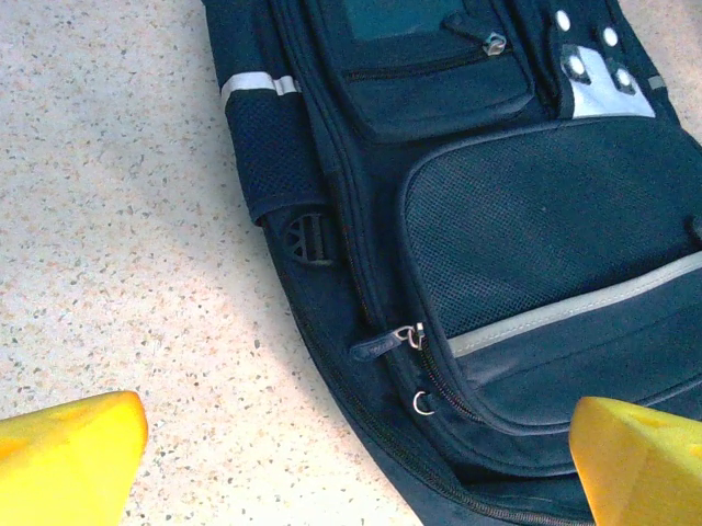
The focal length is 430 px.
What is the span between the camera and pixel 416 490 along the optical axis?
0.218 m

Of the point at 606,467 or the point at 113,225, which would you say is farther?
the point at 113,225

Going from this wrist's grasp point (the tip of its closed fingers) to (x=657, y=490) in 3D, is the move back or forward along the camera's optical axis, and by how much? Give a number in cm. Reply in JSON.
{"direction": "back", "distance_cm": 2.5}

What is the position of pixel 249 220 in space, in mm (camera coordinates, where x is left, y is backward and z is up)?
(67, -282, 28)

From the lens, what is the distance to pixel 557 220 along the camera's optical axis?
0.238 metres

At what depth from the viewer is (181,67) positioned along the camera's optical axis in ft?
0.971

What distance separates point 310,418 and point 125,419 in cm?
18.8

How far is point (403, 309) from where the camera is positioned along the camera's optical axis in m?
0.219

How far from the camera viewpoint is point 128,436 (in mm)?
88

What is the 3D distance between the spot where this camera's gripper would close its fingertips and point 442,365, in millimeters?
120

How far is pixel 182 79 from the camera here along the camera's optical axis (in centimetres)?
29.4

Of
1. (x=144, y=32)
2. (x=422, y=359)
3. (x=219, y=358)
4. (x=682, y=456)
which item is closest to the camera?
(x=682, y=456)

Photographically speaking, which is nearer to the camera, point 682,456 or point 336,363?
point 682,456

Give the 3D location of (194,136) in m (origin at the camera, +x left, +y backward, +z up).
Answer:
(0.105, -0.286, 0.085)

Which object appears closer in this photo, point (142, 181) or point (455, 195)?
point (455, 195)

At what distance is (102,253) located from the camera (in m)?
0.250

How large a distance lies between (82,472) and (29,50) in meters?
0.300

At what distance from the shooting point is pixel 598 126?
0.263m

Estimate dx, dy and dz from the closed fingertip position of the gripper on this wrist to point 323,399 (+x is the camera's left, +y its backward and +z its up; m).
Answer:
(0.019, -0.174, -0.052)

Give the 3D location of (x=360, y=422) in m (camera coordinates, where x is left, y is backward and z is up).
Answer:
(-0.005, -0.221, -0.083)

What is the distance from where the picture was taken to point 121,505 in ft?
0.287

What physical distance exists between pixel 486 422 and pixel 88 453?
177 millimetres

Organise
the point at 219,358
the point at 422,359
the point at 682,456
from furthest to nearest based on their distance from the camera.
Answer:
the point at 219,358, the point at 422,359, the point at 682,456

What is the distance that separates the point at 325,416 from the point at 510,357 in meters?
0.119

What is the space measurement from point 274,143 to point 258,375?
0.455 feet

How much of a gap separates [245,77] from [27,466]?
0.235m

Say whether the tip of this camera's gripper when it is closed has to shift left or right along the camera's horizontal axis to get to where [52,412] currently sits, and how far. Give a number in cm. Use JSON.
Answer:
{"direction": "left", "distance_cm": 5.8}
